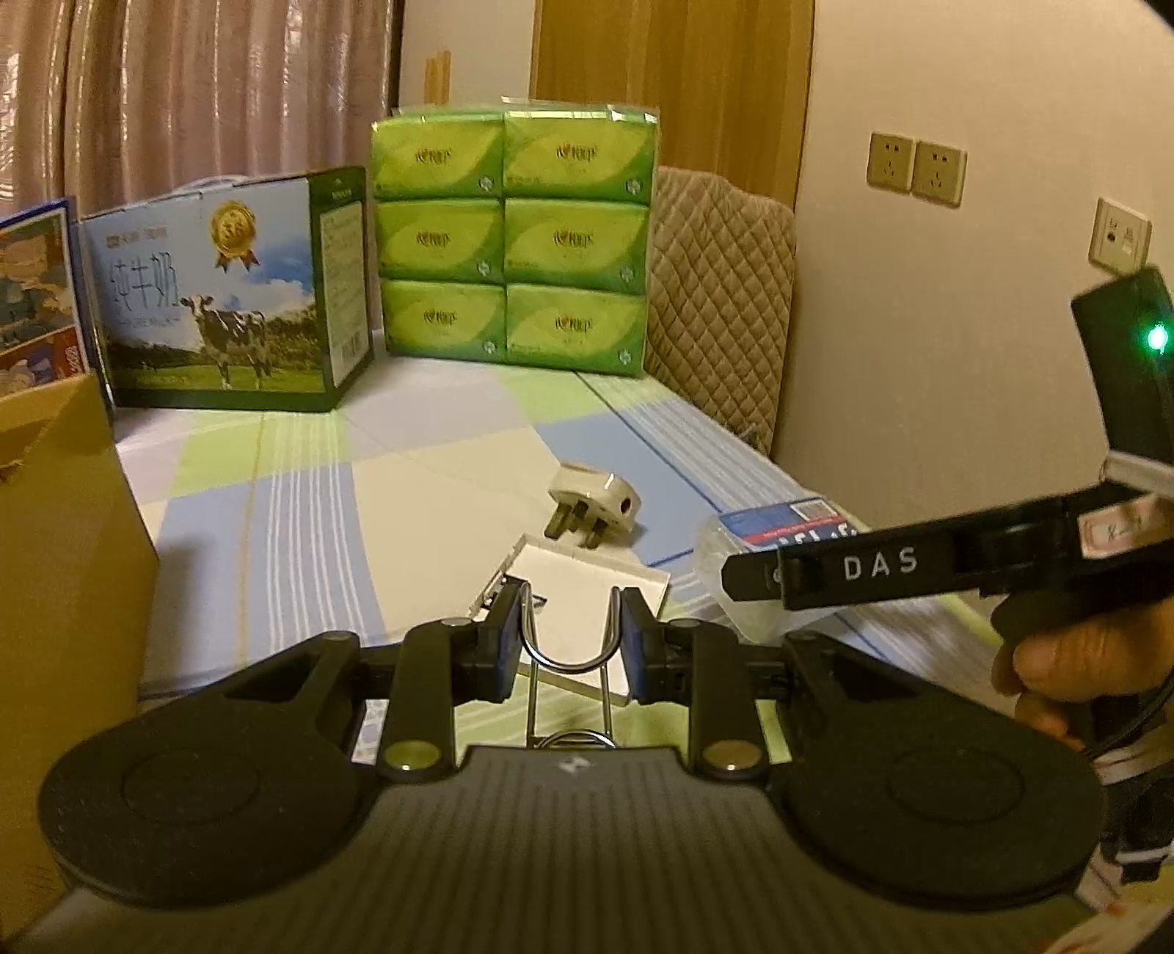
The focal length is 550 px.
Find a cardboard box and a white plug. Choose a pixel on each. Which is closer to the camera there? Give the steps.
Cardboard box: at (230, 293), depth ≈ 36.6 cm
White plug: at (601, 501), depth ≈ 29.2 cm
Comparison: 29.2 < 36.6
Closer to the camera: white plug
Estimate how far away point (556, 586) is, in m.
0.287
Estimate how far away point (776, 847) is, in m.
0.044
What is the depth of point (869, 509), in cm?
83.4
